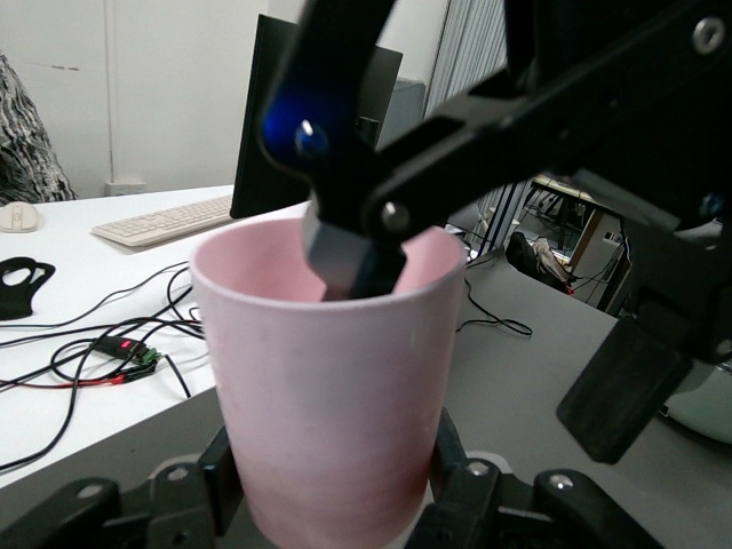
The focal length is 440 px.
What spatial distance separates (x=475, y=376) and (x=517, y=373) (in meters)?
0.091

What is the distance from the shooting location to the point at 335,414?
0.089 m

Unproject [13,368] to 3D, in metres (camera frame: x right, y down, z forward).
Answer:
(-0.458, 0.115, 0.563)

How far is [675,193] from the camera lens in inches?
4.30

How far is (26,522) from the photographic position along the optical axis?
0.094m

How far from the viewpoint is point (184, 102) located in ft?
7.194

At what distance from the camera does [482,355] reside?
0.816 metres

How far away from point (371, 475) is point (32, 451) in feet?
1.774

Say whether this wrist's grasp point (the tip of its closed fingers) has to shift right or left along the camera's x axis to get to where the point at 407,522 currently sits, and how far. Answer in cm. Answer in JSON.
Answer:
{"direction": "right", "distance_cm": 2.1}

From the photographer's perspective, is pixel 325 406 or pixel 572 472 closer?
pixel 325 406

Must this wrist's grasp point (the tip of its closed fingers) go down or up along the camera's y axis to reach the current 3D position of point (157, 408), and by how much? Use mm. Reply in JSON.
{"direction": "down", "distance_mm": 103}

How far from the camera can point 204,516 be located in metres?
0.089

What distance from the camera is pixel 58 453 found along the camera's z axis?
0.478 m

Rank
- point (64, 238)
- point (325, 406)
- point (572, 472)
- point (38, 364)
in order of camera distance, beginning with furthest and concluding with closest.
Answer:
point (64, 238), point (38, 364), point (572, 472), point (325, 406)

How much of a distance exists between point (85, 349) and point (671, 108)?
2.334 ft

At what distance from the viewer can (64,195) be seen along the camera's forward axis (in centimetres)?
115.3

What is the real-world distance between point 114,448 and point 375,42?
0.549 meters

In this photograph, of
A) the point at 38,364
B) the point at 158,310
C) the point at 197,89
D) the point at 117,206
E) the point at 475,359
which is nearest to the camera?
the point at 38,364

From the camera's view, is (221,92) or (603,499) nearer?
(603,499)

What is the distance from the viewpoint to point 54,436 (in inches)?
19.49

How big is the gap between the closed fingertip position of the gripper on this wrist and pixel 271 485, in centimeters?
6.2

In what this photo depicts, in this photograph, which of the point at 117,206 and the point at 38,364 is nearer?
the point at 38,364

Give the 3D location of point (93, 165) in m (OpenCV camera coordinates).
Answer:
(-1.252, -0.515, 1.986)

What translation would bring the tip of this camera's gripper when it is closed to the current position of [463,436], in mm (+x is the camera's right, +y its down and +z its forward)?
(143, 161, 461)

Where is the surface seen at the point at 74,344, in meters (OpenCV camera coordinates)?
(-0.417, 0.093, 0.621)

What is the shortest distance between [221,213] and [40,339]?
55.9 centimetres

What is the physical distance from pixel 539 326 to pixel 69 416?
2.802ft
